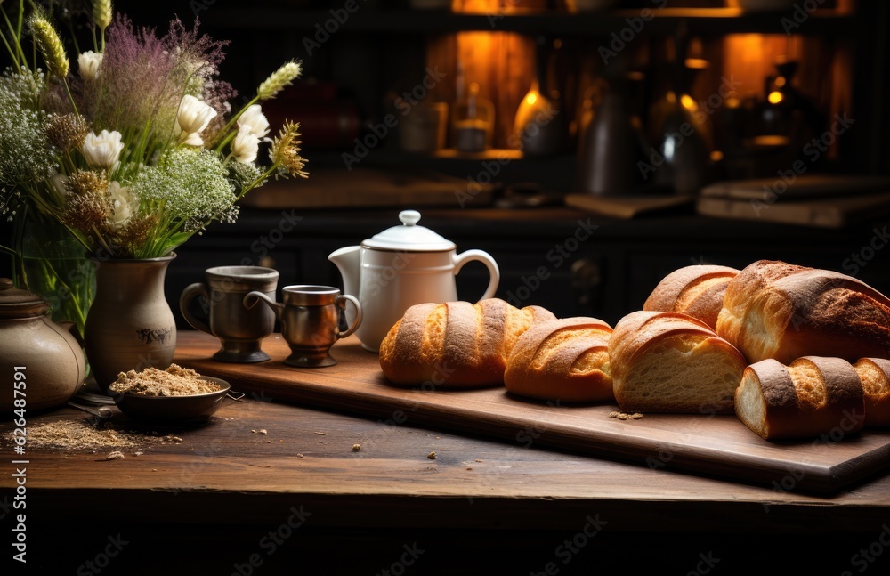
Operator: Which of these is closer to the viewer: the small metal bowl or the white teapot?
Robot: The small metal bowl.
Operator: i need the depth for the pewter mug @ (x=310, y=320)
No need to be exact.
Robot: Approximately 1.7 m.
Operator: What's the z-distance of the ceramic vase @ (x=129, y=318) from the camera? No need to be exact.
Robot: Approximately 1.6 m.
